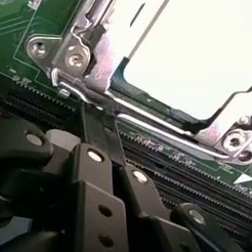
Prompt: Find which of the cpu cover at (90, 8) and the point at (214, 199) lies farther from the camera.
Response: point at (214, 199)

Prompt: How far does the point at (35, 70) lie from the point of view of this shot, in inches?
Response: 5.8

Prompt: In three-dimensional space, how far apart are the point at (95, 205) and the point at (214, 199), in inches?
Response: 4.1

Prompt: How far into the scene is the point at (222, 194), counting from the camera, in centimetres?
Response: 18.3

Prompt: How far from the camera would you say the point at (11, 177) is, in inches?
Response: 4.0

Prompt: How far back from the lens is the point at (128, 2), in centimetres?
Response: 13.3

